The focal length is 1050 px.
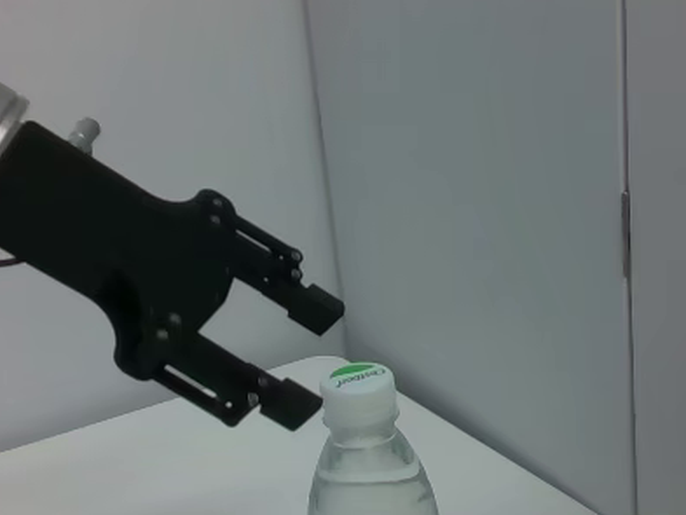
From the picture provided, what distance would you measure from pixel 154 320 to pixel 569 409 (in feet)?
1.08

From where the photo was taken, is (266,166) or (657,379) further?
(266,166)

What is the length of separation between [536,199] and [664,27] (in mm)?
148

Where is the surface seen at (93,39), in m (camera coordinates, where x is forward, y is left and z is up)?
(0.792, 0.183, 0.160)

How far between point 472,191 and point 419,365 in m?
0.18

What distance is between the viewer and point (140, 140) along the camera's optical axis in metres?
0.82

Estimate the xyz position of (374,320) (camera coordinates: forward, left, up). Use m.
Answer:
(0.877, -0.026, -0.052)

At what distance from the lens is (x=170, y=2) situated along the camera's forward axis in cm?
81.2

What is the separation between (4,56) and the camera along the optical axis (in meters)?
0.77

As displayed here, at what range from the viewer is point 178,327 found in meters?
0.41

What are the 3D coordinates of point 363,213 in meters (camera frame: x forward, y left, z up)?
(0.846, -0.017, 0.035)

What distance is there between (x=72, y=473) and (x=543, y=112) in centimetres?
42.6

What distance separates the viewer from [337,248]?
2.986 feet

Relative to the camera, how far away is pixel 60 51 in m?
0.78

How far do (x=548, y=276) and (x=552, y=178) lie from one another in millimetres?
62

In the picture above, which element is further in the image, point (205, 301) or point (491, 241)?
point (491, 241)

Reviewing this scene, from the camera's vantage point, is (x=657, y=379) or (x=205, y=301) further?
(x=657, y=379)

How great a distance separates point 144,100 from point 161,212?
17.49 inches

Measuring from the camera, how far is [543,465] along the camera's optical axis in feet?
2.25

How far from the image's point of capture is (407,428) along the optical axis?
77.7 cm

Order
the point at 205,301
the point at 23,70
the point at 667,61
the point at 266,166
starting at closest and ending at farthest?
the point at 205,301, the point at 667,61, the point at 23,70, the point at 266,166

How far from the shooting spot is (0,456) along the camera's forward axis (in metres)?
0.81

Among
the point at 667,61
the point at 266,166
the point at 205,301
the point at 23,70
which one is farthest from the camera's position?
the point at 266,166
